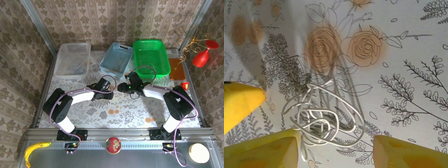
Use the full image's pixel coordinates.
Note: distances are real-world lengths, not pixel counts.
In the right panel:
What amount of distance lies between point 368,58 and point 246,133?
19.4 centimetres

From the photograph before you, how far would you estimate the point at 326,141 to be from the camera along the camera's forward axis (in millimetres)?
168

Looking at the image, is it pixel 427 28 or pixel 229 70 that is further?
pixel 229 70

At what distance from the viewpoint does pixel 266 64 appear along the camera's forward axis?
0.22 metres

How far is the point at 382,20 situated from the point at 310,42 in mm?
69

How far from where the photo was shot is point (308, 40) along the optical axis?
6.92 inches

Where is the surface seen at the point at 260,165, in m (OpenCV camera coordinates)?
(-0.027, 0.029, 0.072)

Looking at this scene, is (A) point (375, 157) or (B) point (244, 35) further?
(B) point (244, 35)

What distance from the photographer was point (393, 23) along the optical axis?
0.420 feet

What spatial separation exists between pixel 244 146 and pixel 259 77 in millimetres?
112

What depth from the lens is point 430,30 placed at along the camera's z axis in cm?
11.5

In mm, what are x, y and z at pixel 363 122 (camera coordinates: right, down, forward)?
(20, 28, 145)

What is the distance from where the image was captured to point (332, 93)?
0.16m

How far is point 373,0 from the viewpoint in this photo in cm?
13.5

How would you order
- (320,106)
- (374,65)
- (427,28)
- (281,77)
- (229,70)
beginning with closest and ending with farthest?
(427,28), (374,65), (320,106), (281,77), (229,70)

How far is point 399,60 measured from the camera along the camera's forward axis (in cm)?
12.8

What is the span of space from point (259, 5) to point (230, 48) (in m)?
0.09
